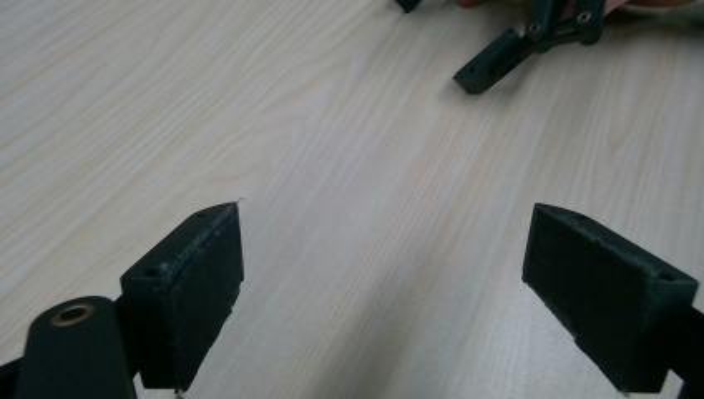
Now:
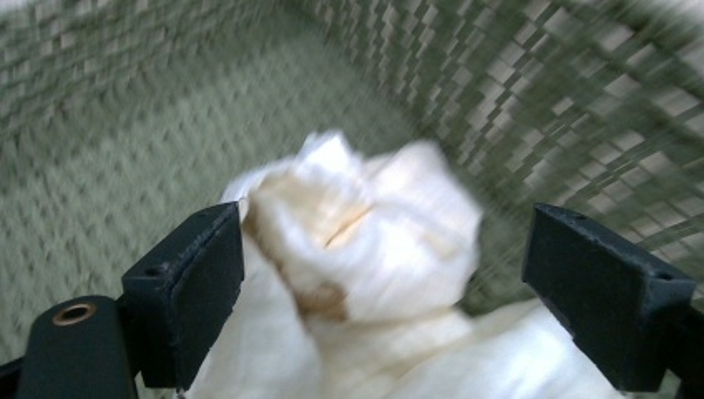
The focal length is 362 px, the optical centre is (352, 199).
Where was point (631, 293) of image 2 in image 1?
on the gripper
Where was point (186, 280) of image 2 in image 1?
on the gripper
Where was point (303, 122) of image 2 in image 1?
out of view
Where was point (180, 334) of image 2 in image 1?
on the gripper
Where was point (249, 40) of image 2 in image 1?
out of view
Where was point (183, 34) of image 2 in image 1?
out of view
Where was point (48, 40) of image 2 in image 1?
out of view
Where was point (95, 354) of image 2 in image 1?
on the gripper
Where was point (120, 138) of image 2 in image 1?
out of view
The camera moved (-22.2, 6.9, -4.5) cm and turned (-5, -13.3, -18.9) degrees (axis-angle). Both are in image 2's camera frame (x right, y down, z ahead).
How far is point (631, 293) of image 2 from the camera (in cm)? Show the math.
Match in image 1: it moves with the camera, so can't triangulate
Depth by eye ≈ 6.5 cm
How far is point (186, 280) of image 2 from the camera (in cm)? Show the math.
Match in image 1: it moves with the camera, so can't triangulate
Depth by eye ≈ 6.8 cm
